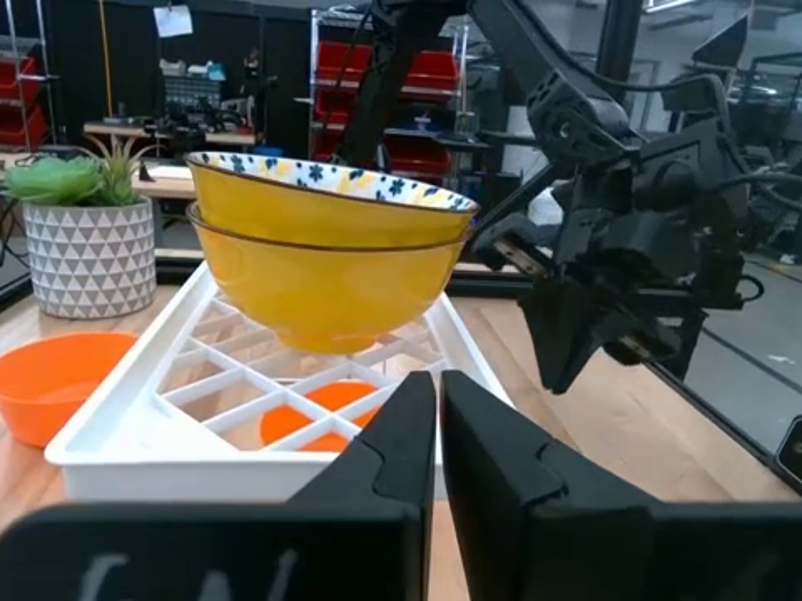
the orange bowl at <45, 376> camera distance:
43.0 cm.
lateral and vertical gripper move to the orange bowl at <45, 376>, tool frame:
Left 28.8 cm / down 14.5 cm.
